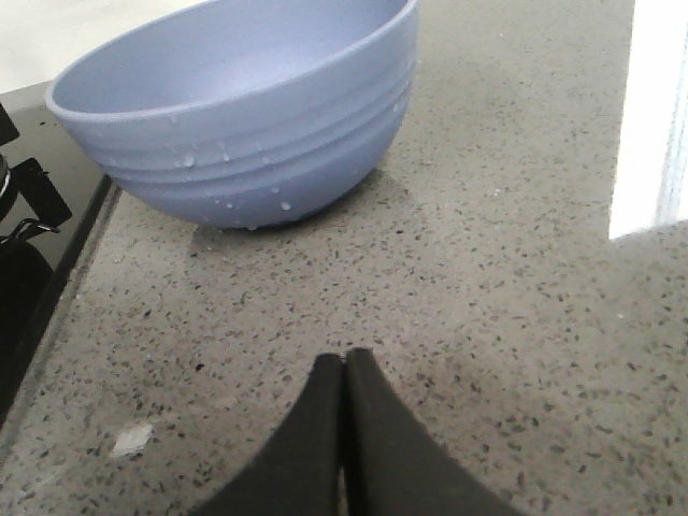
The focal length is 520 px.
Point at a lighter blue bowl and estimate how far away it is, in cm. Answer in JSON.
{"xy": [238, 108], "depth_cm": 15.6}
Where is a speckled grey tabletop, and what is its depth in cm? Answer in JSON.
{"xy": [495, 270], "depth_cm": 18.0}
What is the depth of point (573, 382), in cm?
14.1
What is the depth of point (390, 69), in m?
0.180
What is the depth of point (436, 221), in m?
0.209
